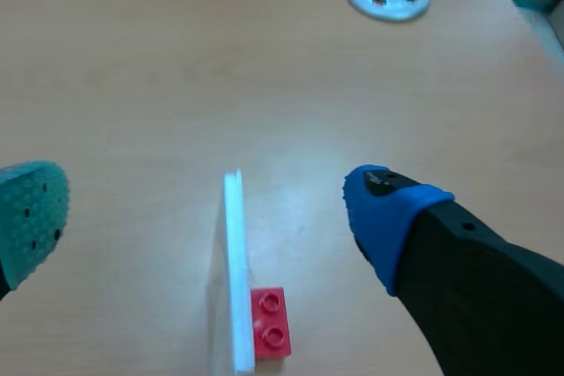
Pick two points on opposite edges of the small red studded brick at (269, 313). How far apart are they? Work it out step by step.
Actual size ≈ 3.5 cm
Opposite edges: (267, 287), (273, 359)
Size in pixels = √((273 − 267)² + (359 − 287)²) = 72 px
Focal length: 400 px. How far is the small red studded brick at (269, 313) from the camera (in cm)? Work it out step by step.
Distance = focal length × actual size / size in pixels = 400 × 3.5 / 72 = 19.4 cm
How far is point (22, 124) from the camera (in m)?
0.28
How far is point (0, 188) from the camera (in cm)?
9.2
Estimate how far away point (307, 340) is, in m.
0.22
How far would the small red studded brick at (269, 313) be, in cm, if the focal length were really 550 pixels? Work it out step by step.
Distance = focal length × actual size / size in pixels = 550 × 3.5 / 72 = 26.7 cm
